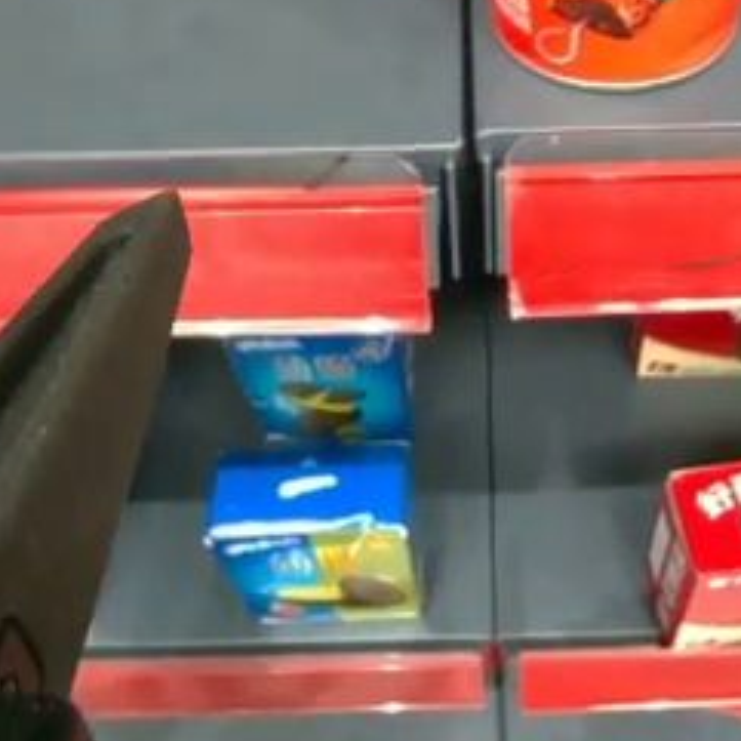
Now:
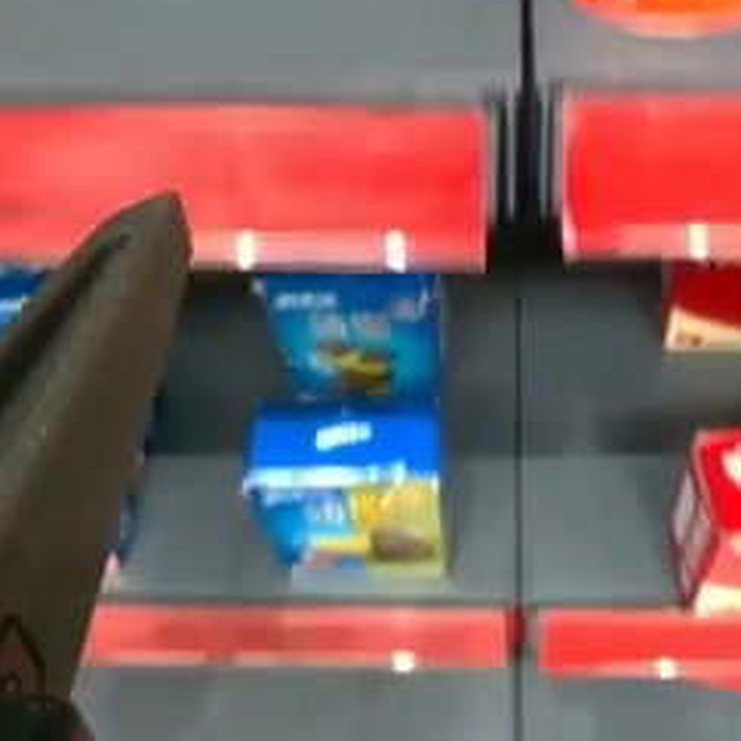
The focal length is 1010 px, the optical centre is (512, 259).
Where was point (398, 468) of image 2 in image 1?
[364, 518]
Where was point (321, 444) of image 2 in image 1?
[285, 493]
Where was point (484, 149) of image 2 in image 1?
[424, 209]
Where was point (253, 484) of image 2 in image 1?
[217, 534]
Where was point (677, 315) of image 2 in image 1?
[649, 344]
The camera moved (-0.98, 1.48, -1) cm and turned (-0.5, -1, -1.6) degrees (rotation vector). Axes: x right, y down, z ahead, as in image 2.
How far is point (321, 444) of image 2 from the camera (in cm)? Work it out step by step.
Match in image 1: (285, 493)
Lens distortion: small
With the camera's turn undone = (285, 493) rotated by (0.5, 1, 1.6) degrees = (298, 477)
Shift in y = 477 - 444 = 33 px
Pixels from centre = 477 - 259 = 218 px
Depth = (focal length × move down - pixels from centre × move ahead) / shift = (1010 × 1.48 - 218 × (-1)) / 33 = (1494.8 - (-218)) / 33 = 1712.8 / 33 = 51.9 cm
